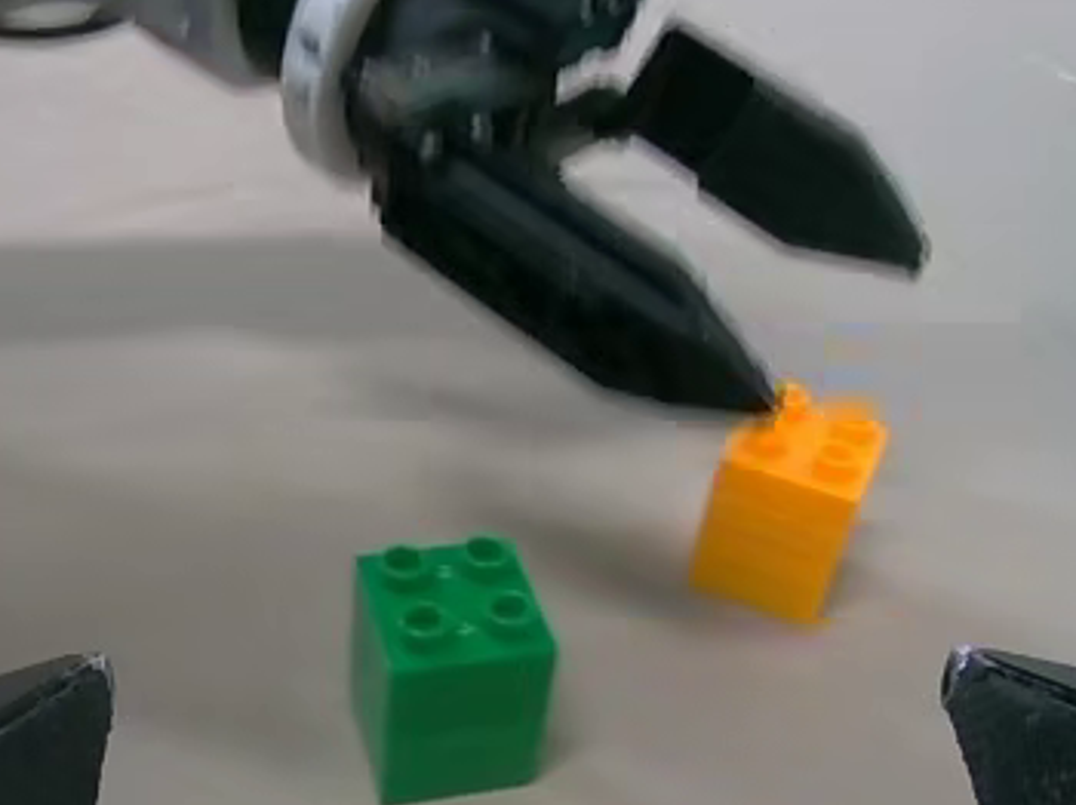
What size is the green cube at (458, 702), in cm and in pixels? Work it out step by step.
Physical span: about 4.6 cm
Opposite edges: (439, 545), (470, 792)
Span in pixels = sqrt((470 - 439)^2 + (792 - 545)^2) = 249 px
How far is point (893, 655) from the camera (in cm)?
25.8
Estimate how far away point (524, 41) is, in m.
0.219
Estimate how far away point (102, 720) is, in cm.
9.8
